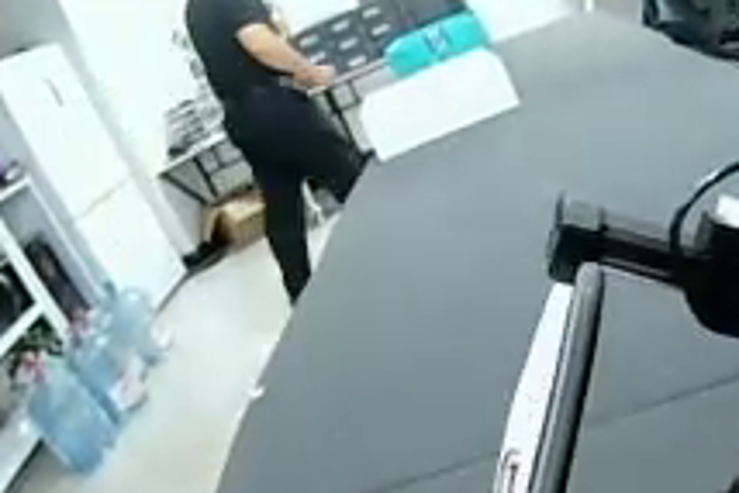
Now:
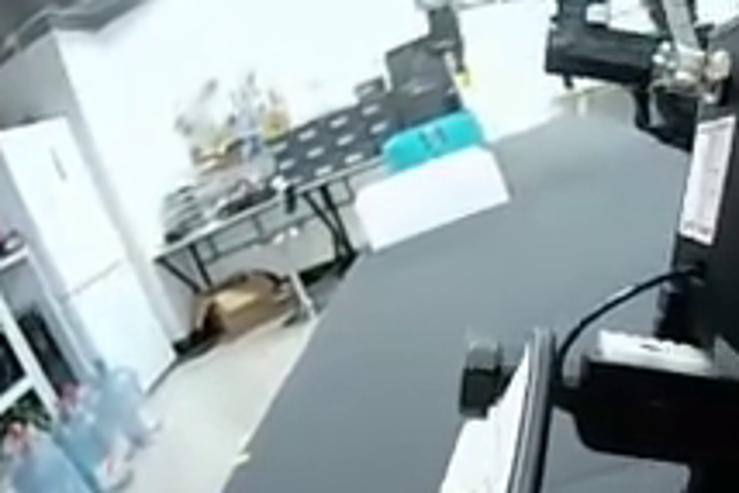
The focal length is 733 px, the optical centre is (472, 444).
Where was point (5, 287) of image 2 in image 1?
[8, 218]
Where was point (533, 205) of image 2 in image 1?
[545, 108]
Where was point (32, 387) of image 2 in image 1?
[42, 315]
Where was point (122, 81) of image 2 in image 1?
[115, 0]
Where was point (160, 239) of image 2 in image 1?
[163, 155]
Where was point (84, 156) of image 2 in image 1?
[80, 80]
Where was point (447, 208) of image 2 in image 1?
[456, 114]
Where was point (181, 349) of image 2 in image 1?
[191, 262]
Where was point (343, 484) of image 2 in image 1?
[363, 418]
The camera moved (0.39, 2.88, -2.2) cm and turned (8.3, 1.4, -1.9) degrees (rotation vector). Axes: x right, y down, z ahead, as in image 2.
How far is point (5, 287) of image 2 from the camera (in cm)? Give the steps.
Match in image 1: (8, 218)
Lens distortion: too large to triangulate
Depth: about 382.0 cm
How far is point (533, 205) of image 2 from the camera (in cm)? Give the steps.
Match in image 1: (545, 108)
Lens distortion: too large to triangulate
Depth: about 136.6 cm
